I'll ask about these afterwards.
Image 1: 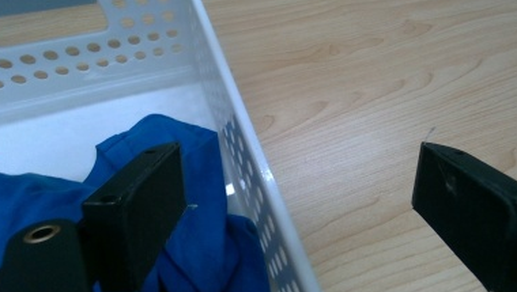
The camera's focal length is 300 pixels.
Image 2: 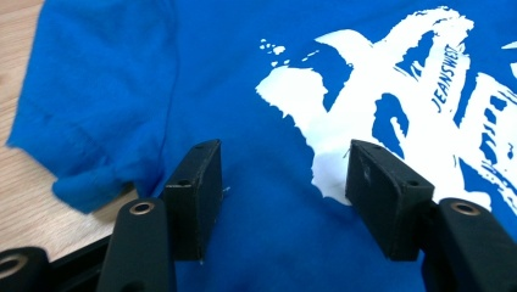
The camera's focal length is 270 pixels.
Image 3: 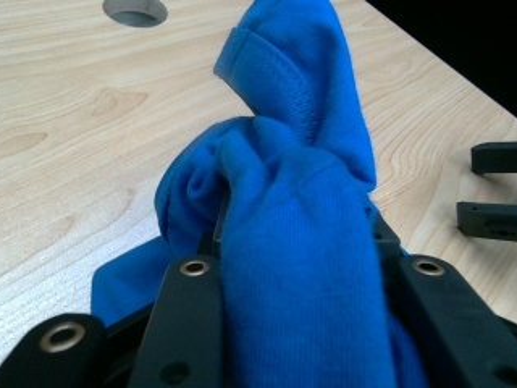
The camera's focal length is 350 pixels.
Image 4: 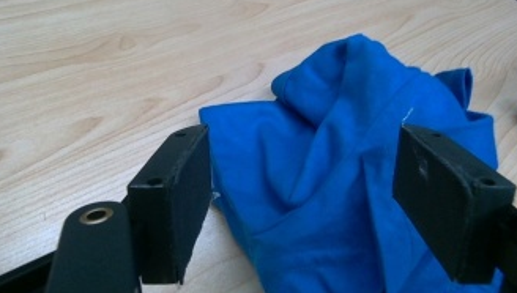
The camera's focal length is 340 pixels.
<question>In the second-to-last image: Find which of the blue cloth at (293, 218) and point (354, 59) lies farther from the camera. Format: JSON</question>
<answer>{"value": "point (354, 59)"}</answer>
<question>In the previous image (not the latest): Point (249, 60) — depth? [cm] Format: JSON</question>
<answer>{"value_cm": 11.7}</answer>
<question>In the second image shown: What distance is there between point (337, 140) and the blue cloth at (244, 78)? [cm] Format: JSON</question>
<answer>{"value_cm": 5.5}</answer>
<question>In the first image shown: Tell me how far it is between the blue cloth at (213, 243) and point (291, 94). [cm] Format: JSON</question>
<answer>{"value_cm": 14.8}</answer>
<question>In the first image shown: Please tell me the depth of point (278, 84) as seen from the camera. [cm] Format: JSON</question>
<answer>{"value_cm": 26.8}</answer>
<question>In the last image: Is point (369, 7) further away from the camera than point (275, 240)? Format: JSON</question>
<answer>{"value": true}</answer>
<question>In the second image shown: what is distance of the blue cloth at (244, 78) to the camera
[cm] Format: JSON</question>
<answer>{"value_cm": 13.3}</answer>
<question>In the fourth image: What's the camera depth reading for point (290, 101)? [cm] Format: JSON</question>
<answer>{"value_cm": 20.3}</answer>
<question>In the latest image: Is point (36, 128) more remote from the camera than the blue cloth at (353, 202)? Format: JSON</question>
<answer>{"value": true}</answer>
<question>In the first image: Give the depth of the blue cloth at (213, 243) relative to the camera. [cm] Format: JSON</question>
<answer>{"value_cm": 17.3}</answer>
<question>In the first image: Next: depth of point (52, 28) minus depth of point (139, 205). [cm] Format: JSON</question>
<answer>{"value_cm": 22.0}</answer>
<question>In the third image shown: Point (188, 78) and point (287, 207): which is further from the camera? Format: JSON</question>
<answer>{"value": "point (188, 78)"}</answer>
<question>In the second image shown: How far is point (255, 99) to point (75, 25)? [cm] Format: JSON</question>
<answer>{"value_cm": 9.8}</answer>
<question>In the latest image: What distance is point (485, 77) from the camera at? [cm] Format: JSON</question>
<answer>{"value_cm": 28.6}</answer>
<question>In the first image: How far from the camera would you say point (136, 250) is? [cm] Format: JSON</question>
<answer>{"value_cm": 7.0}</answer>
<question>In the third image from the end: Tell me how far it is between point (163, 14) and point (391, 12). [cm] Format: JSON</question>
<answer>{"value_cm": 13.6}</answer>
